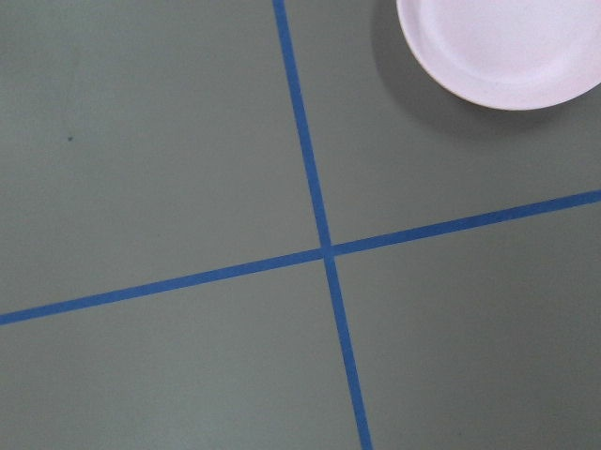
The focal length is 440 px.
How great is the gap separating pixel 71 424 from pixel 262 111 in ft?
1.171

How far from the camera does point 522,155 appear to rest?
0.376 metres

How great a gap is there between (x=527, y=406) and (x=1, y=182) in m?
0.535

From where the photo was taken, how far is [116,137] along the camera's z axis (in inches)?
16.18

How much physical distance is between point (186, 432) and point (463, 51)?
42.9 centimetres

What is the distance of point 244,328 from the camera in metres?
0.407

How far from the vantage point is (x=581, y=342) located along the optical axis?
37.8cm

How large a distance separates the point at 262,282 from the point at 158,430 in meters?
0.178

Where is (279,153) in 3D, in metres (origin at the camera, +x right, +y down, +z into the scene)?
(-0.019, -0.067, 0.397)

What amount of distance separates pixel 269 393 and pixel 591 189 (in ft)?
1.104

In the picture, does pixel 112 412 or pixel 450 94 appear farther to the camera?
pixel 112 412

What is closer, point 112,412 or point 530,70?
point 530,70

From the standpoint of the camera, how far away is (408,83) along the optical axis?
1.253 ft

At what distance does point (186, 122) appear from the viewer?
40.4 centimetres

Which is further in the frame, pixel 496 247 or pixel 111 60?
pixel 111 60

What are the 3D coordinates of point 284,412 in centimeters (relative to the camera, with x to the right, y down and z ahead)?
(-1.5, 17.3, 40.7)

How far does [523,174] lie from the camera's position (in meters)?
0.376

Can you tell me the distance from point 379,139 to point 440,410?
0.250 m

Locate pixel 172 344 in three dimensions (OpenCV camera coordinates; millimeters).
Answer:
(-122, 112, 414)

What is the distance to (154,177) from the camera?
409 mm

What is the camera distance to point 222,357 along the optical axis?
410mm
